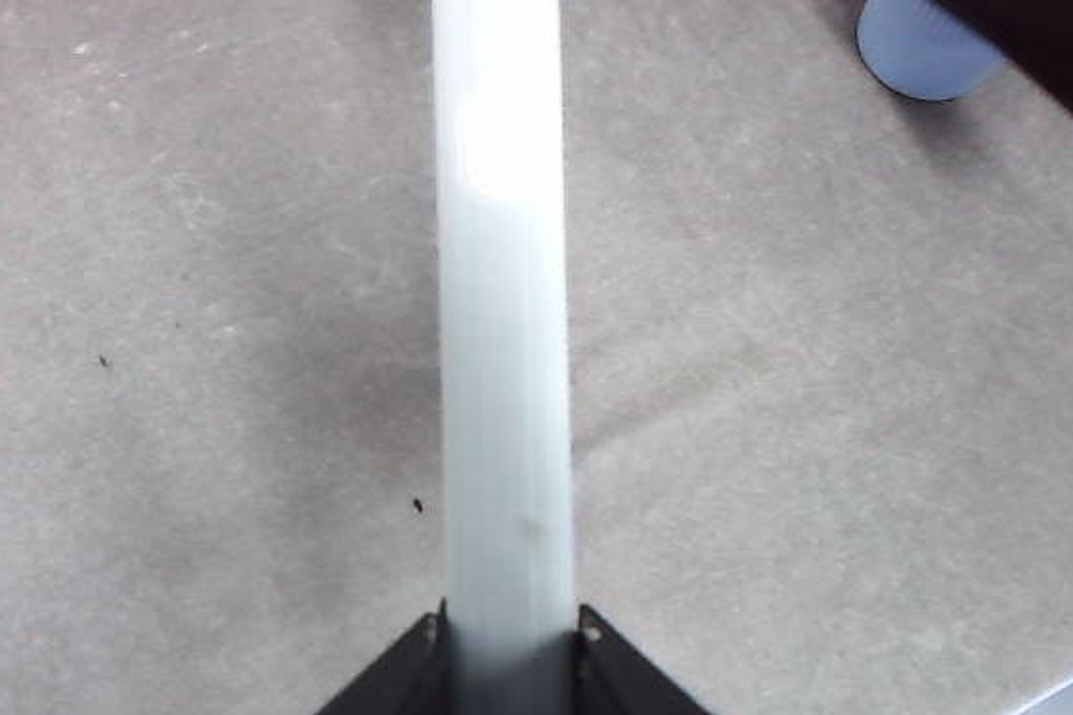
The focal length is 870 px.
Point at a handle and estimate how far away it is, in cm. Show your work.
Location: (502, 383)
Edges: (442, 460), (570, 457)
Span in the image = sqrt((570 - 442)^2 + (460 - 457)^2) = 128 px
Real span ≈ 1.7 cm
Distance = focal length * real span / span in the image = 870 * 1.7 / 128 = 11.6 cm
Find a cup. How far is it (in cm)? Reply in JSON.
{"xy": [926, 46], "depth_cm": 34.1}
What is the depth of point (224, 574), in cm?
29.9
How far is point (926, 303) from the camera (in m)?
0.342
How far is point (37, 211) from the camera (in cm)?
33.4
